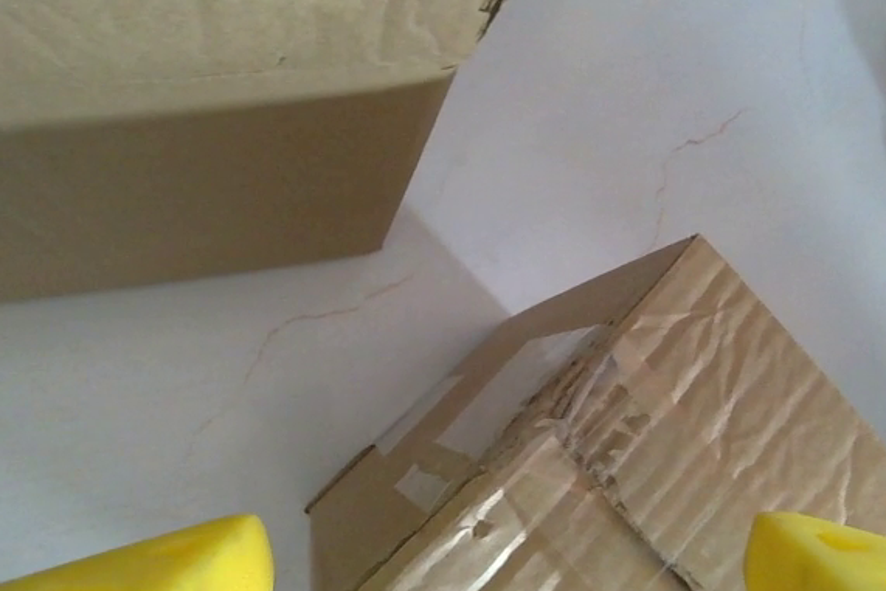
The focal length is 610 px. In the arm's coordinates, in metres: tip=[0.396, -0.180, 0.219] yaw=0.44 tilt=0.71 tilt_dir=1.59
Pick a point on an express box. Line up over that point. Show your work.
Express box: pixel (667, 476)
Where the gripper would land: (450, 517)
Gap right in the picture ≈ 0.053 m
Gap up in the picture ≈ 0.006 m
Picture right, in the arm's axes = (cos(yaw), sin(yaw)) = (cos(0.44), sin(0.44)) = (0.905, 0.426)
Picture up, in the arm's axes = (-sin(yaw), cos(yaw)) = (-0.426, 0.905)
Move = gap right × picture right + gap up × picture up = 0.053 × (0.905, 0.426) + 0.006 × (-0.426, 0.905) = (0.045, 0.028) m
New position = tip + move = (0.396, -0.180) + (0.045, 0.028) = (0.441, -0.152) m
Length of the move = √(0.045² + 0.028²) = 0.053 m
Already lined up (within 0.02 m)? 0.053 ≥ 0.02, so no
